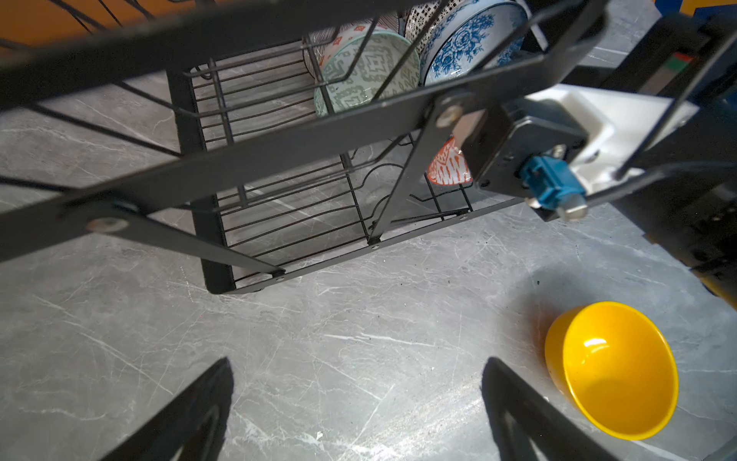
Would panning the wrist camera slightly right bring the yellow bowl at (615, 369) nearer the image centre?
yes
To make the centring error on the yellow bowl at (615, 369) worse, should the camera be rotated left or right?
left
